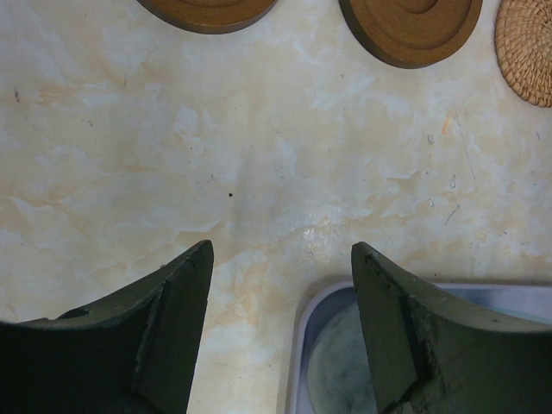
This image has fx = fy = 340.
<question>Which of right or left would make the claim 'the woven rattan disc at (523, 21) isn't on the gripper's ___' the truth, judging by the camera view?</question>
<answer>Left</answer>
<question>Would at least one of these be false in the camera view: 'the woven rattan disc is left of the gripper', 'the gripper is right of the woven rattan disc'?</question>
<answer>Yes</answer>
